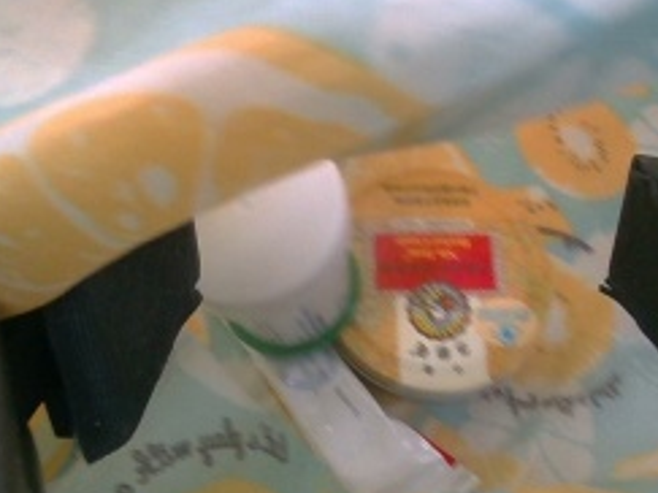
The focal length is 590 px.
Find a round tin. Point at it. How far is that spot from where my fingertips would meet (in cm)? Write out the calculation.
Where the fingertips would meet: at (391, 218), depth ≈ 10.8 cm
Round tin: at (456, 277), depth ≈ 17.7 cm
Ahead = object depth − fingertip depth = 17.7 − 10.8 = 6.9 cm
Right of the fingertips ≈ 2.2 cm
Down from the fingertips ≈ 1.5 cm
Straight-line distance = √(ahead² + right² + down²) = √(6.9² + 2.2² + 1.5²) = 7.4 cm
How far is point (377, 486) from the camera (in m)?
0.162
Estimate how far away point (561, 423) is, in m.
0.184
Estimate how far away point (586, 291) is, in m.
0.202
